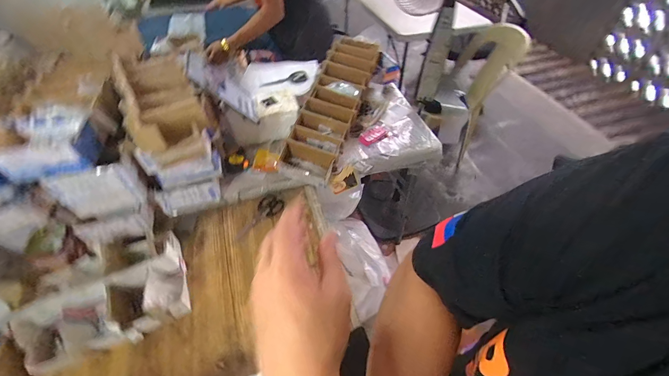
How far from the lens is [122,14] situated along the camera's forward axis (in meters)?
1.71

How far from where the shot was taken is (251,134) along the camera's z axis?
3.312 feet

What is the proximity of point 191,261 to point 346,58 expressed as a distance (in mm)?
879

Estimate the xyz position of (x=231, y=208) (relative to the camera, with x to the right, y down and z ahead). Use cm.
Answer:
(-31.4, 6.2, 90.4)

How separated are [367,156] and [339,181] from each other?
0.434 ft

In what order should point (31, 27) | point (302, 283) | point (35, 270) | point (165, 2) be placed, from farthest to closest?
1. point (165, 2)
2. point (31, 27)
3. point (35, 270)
4. point (302, 283)

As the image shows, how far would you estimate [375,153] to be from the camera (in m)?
1.03

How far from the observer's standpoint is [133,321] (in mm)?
649

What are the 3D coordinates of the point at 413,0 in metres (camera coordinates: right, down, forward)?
(0.295, -0.698, 1.105)

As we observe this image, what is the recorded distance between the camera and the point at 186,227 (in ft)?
2.88

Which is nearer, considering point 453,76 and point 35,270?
point 35,270

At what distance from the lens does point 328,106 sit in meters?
1.01

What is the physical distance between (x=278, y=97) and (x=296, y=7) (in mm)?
613

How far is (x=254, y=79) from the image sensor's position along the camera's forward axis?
1.26 metres

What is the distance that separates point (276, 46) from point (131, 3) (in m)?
0.93

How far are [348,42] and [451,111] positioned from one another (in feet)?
2.99

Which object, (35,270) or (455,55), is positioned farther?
(455,55)

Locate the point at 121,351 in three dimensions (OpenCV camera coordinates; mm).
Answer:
(-462, 356, 646)

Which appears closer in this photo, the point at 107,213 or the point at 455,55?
the point at 107,213

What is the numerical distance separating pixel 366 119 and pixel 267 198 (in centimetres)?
48.0

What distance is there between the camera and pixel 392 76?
1.31 m

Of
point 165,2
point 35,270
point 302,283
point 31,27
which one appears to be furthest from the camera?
point 165,2

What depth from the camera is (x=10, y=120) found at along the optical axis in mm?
621
